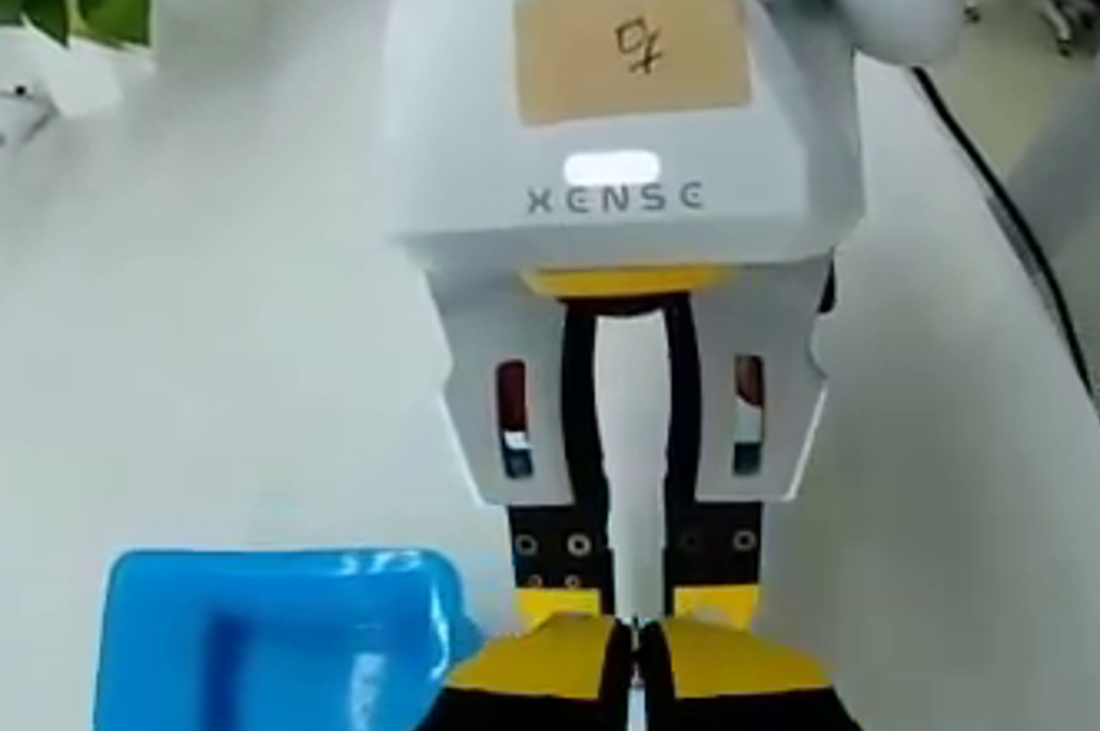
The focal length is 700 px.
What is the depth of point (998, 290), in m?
0.29
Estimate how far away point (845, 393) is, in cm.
26.3
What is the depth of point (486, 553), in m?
0.23
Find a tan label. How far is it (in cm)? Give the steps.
Position in the image: (653, 48)
Opposite edges: (518, 61), (746, 41)
Span in pixels = sqrt((746 - 518)^2 + (61 - 41)^2) = 229 px
Actual span: about 2.6 cm
Distance = focal length * actual span / span in pixels = 700 * 2.6 / 229 = 7.9 cm
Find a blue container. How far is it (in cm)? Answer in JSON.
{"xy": [260, 672], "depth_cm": 19.4}
